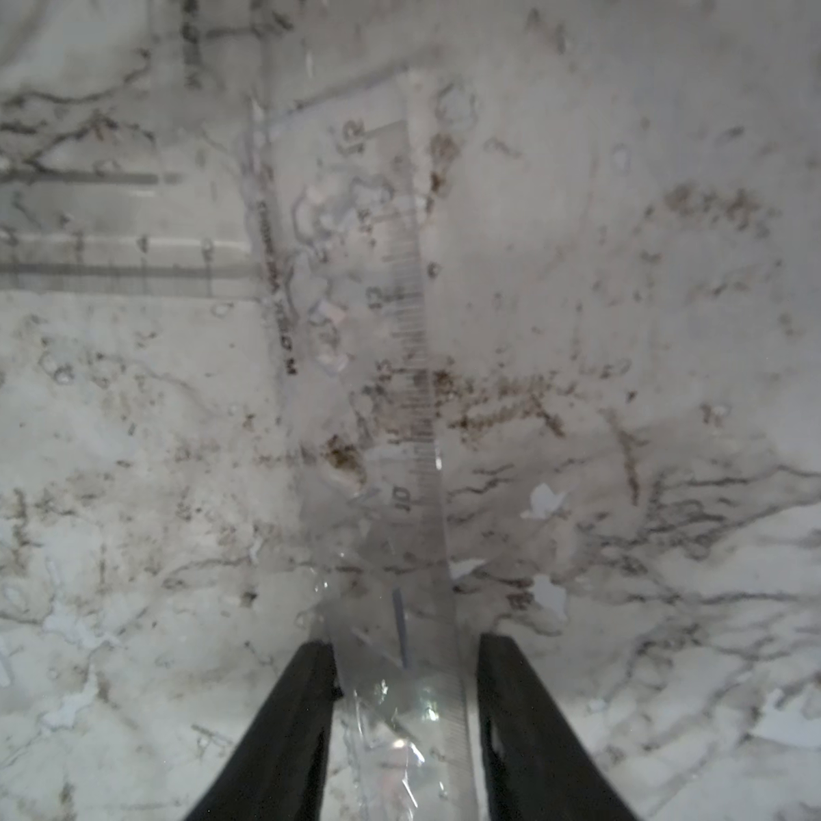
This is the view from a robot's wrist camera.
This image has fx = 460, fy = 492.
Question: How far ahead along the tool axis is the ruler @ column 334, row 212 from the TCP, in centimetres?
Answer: 1.9 centimetres more.

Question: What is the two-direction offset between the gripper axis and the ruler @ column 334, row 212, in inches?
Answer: Move the gripper 0.4 inches left and 3.2 inches up.

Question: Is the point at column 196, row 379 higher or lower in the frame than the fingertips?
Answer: In the frame, the point at column 196, row 379 appears higher than the fingertips.

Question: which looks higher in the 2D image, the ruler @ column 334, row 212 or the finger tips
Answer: In the 2D image, the ruler @ column 334, row 212 appears higher than the finger tips.

